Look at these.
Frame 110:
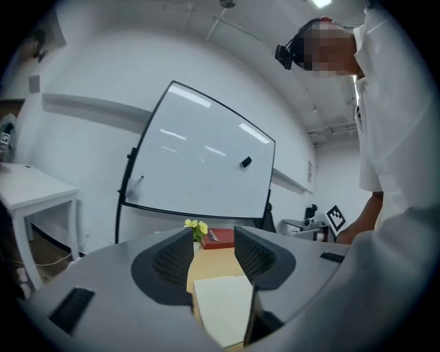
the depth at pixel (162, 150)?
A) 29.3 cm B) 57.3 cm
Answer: B
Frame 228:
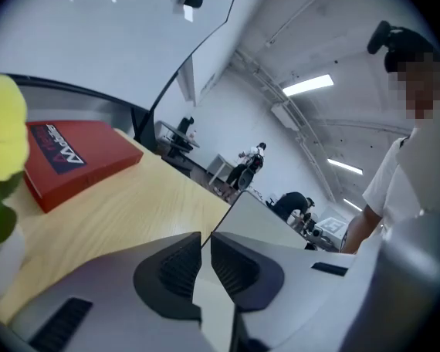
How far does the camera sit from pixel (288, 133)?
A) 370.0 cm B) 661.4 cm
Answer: A
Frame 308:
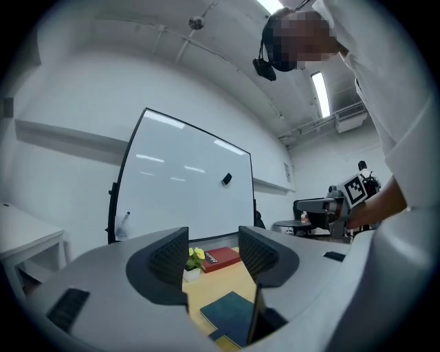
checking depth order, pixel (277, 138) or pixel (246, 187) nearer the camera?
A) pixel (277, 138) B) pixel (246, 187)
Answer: B
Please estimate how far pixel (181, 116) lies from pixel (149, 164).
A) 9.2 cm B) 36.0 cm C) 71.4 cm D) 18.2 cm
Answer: C
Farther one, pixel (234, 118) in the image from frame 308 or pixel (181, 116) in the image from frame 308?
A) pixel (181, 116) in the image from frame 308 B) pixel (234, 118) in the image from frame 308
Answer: B
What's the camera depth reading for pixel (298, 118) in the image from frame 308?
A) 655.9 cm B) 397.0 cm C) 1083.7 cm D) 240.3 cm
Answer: D
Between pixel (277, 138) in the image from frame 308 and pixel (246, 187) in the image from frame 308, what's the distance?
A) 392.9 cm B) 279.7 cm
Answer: B
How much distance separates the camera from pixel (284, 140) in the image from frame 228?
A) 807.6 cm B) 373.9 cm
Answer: B
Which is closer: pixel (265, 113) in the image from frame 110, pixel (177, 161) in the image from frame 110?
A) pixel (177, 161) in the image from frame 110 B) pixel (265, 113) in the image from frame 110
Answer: A
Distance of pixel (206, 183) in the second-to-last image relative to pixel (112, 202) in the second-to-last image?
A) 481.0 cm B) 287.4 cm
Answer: B
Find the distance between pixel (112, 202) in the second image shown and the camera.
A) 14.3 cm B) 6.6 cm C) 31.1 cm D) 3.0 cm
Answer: A
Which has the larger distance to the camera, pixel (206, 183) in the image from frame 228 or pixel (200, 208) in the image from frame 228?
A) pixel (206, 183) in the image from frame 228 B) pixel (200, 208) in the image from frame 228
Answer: A
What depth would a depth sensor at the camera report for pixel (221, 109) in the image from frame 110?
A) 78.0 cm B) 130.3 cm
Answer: A
